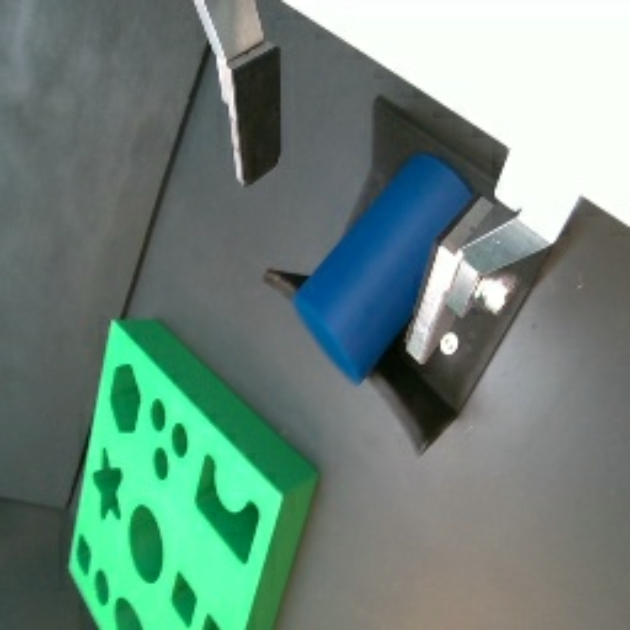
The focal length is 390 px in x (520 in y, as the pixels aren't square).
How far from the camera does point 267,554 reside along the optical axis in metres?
0.271

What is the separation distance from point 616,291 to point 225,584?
0.962ft

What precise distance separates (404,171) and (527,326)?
3.93 inches

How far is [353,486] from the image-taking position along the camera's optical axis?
0.288m

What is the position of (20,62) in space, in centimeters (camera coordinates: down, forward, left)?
(-17.3, 34.5, 25.9)

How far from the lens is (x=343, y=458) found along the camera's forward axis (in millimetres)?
293

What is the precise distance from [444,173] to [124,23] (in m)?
0.310

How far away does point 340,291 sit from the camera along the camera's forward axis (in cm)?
19.8

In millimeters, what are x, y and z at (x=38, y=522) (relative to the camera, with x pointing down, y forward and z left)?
(200, 496, 351)

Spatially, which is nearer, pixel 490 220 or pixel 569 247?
pixel 490 220

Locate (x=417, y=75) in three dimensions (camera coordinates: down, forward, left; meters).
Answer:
(-0.038, 0.079, -0.023)

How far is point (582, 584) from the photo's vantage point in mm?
211

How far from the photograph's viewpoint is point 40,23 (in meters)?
0.337

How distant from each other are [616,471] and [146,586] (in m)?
0.362

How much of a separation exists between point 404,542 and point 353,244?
0.163 meters

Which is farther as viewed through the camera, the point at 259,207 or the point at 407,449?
the point at 259,207

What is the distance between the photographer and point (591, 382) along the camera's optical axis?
20.8cm

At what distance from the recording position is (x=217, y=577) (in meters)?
0.296

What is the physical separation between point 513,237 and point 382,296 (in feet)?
0.340

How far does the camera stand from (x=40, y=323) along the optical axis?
429mm

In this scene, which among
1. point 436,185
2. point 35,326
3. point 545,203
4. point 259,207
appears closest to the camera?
point 545,203

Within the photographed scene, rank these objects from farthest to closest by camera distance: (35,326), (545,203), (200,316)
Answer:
(35,326), (200,316), (545,203)

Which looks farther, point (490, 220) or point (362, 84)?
point (362, 84)
